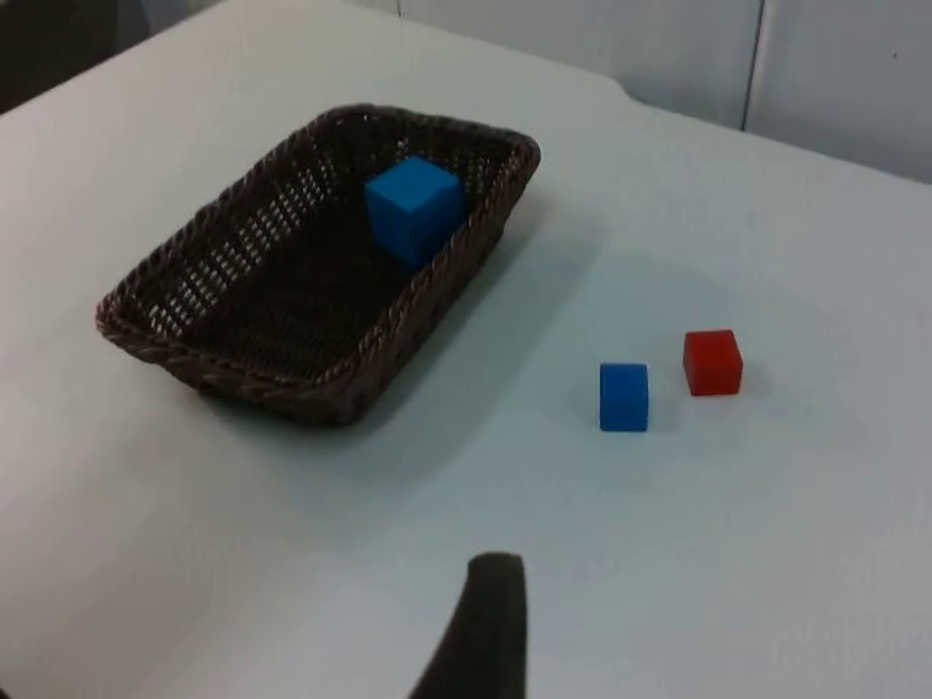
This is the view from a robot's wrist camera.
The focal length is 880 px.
### If this image were mirrored left-to-right, would the small blue block at pixel x=622, y=382 then be to the left or right of the blue cube at pixel x=415, y=203?
left

### Slicing the image top to bottom at a point between the small blue block at pixel x=622, y=382 and the blue cube at pixel x=415, y=203, would the blue cube at pixel x=415, y=203 be in the left or right half?
left

